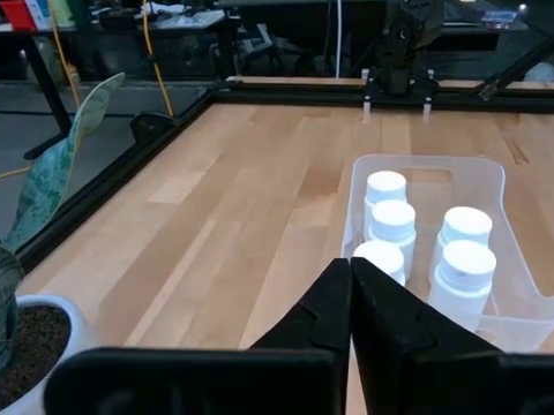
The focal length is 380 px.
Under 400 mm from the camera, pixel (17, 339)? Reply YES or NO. YES
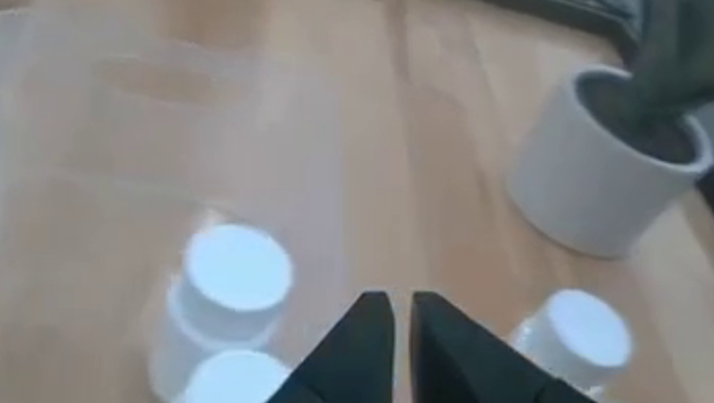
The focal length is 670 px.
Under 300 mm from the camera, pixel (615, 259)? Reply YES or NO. NO
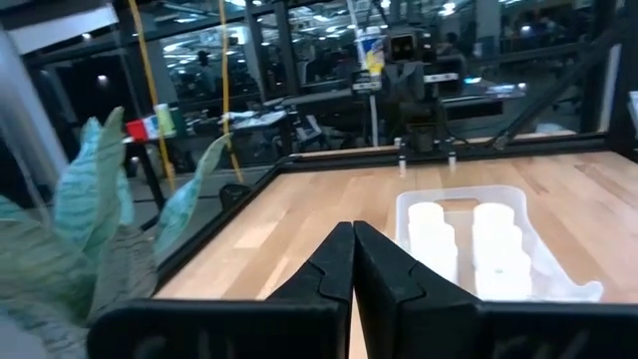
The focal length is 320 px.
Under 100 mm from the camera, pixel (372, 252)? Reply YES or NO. YES
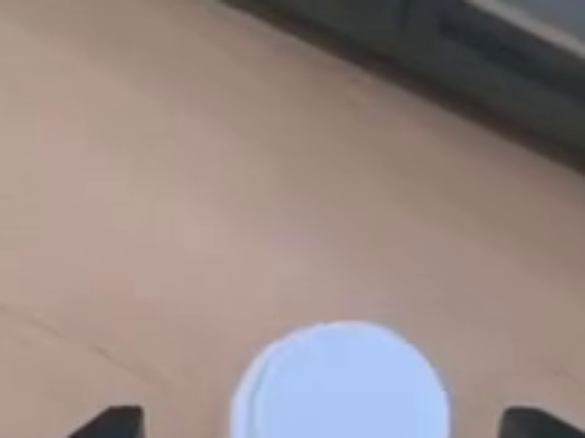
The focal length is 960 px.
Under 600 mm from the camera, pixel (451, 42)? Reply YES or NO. YES
